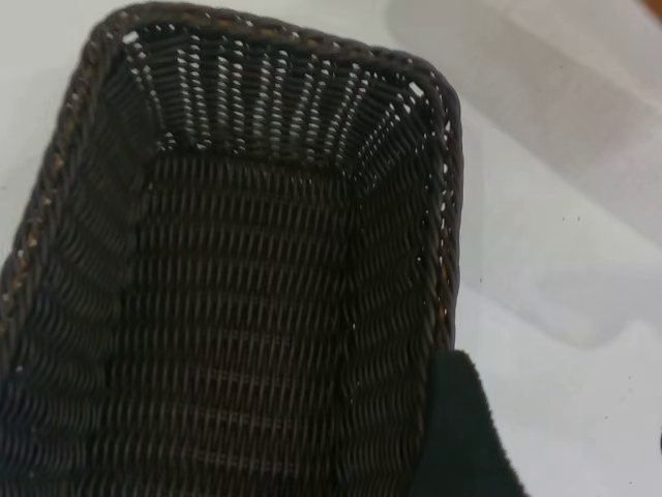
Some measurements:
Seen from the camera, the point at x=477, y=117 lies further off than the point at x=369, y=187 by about 0.067 metres.
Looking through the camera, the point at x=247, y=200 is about 0.412 metres away.
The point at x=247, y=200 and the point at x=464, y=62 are 0.219 metres apart.
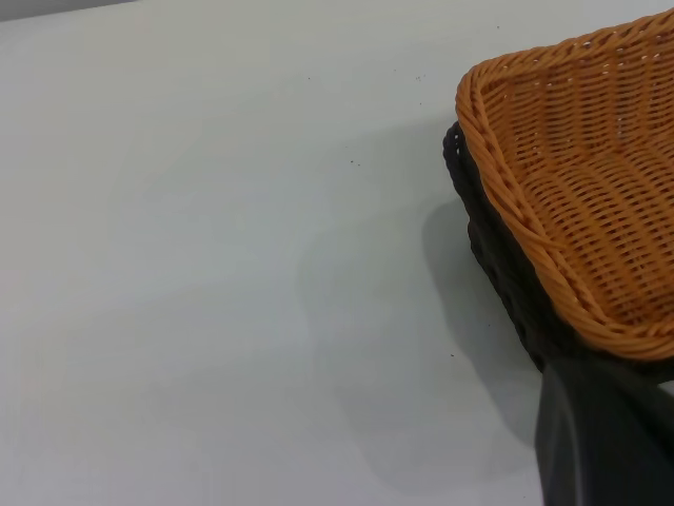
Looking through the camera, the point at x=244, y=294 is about 0.492 metres away.
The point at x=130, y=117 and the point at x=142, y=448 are 0.305 metres apart.
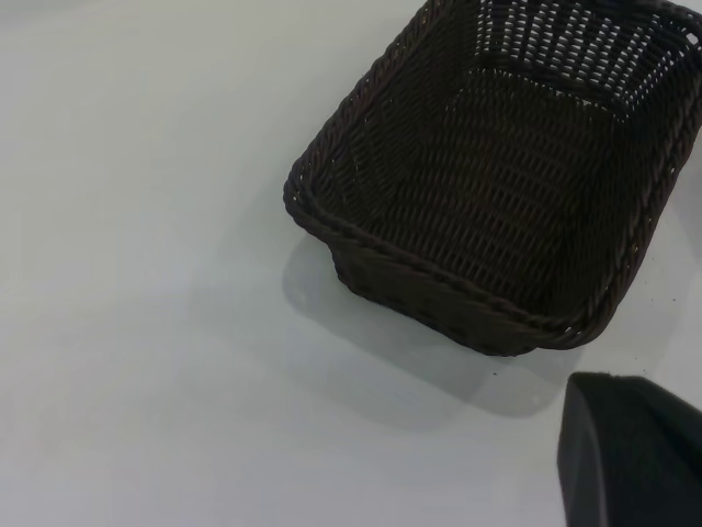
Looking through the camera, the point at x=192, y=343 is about 0.474 metres away.
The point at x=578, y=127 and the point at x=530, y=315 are 0.249 metres apart.
